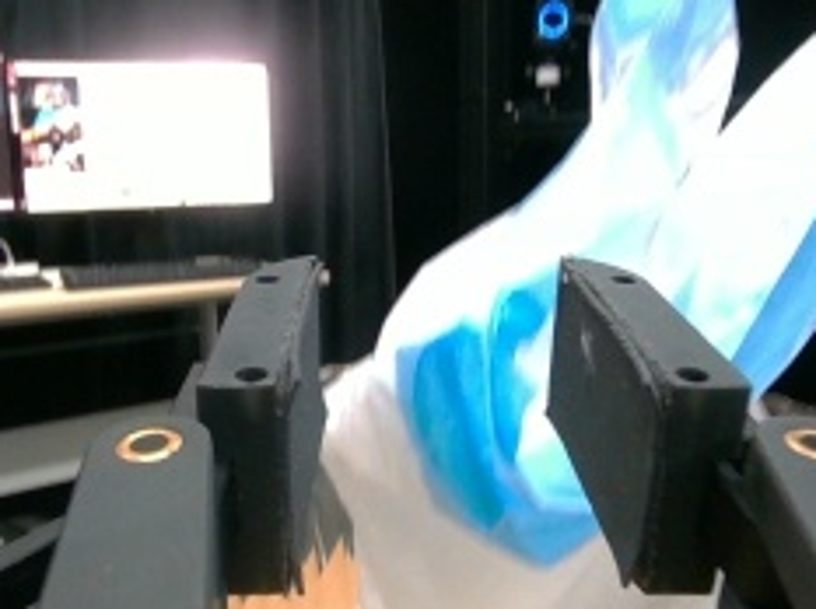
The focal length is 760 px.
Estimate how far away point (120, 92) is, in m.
1.749
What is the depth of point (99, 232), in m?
1.945
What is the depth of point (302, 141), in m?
2.309
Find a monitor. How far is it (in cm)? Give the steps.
Position in the image: (138, 131)
Endpoints: (15, 136), (267, 136)
Apparent size = 267 − 15 = 252 px
Physical size ≈ 56.8 cm
Distance from the camera = focal length × physical size / apparent size = 760 × 56.8 / 252 = 171.3 cm
